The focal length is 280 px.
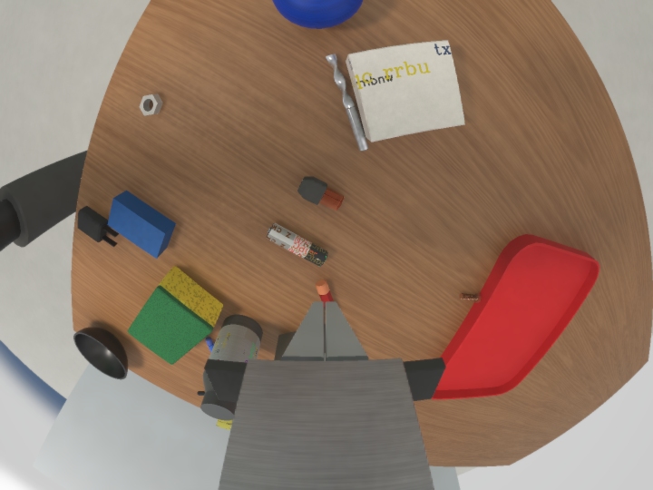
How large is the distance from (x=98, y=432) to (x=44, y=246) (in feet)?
4.925

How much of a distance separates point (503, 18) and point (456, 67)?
0.068m

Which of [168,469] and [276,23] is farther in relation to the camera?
[168,469]

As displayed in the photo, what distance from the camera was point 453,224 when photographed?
221mm

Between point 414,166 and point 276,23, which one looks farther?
point 414,166

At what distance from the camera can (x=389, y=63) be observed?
0.138 metres

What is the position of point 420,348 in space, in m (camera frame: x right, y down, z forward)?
(0.109, 0.120, 0.296)

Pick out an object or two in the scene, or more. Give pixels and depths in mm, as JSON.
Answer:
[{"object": "sponge", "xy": [175, 317], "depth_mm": 224}, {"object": "bottle", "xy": [231, 347], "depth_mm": 233}, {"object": "bolt", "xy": [471, 297], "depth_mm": 251}, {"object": "plug", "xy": [319, 193], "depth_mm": 199}, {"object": "battery", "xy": [297, 244], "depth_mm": 216}, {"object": "box", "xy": [405, 89], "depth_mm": 146}]

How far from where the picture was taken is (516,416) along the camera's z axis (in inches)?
17.02

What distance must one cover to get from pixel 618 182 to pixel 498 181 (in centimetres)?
19.2

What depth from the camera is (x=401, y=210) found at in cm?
21.6

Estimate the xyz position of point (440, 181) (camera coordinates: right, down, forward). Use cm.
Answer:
(9.0, -5.0, 20.4)

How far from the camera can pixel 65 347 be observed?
1.603 m

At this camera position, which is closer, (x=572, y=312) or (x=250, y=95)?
(x=250, y=95)

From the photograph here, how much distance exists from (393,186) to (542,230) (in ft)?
0.553

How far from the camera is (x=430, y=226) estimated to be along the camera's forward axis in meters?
0.222

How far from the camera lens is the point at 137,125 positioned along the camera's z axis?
180mm

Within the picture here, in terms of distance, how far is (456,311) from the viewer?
0.268 m
